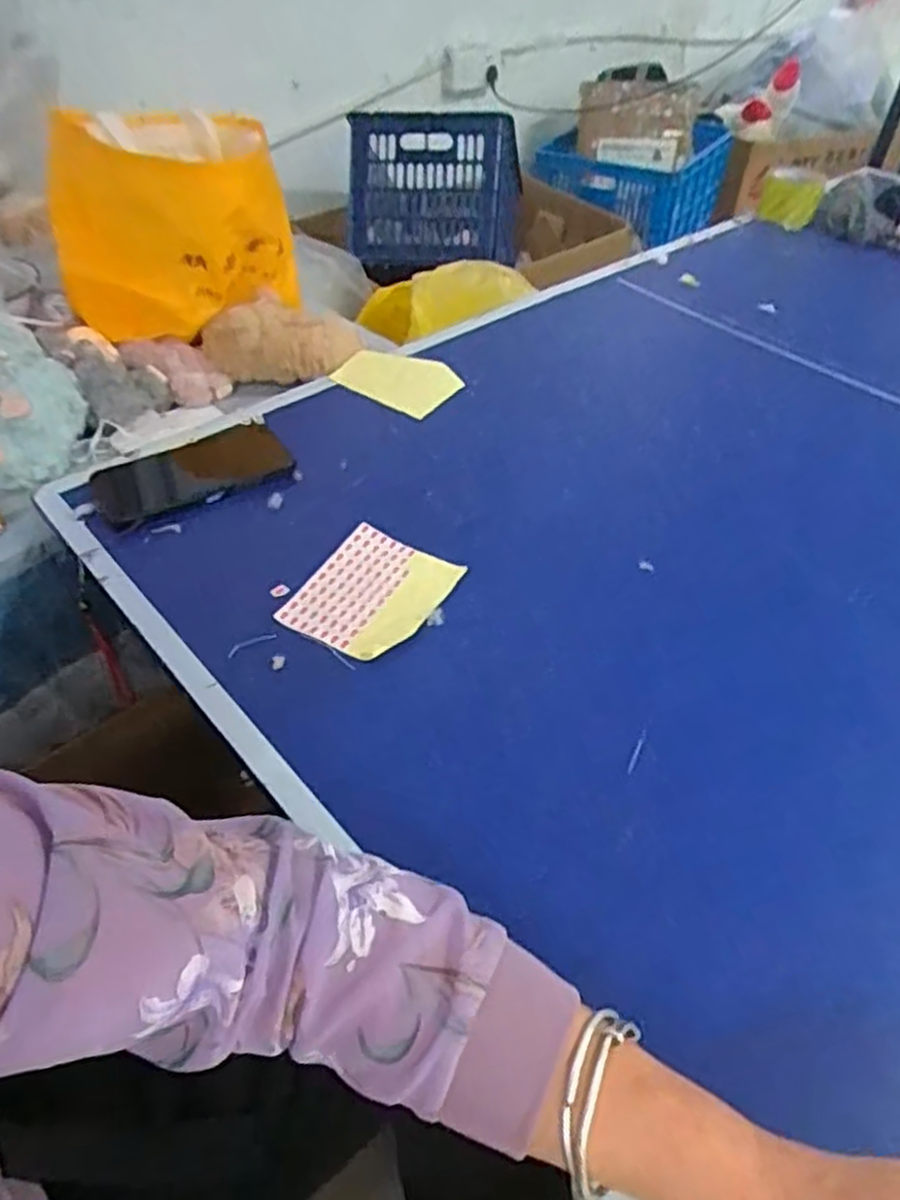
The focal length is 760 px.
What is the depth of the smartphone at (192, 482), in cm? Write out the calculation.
Opposite edges: (94, 507), (283, 444)
True size parallel to the image plane ≈ 17.7 cm
Size in the image = √((283 - 94)² + (507 - 444)²) = 199 px
Depth = focal length · true size / size in the image = 760 · 17.7 / 199 = 67.6 cm
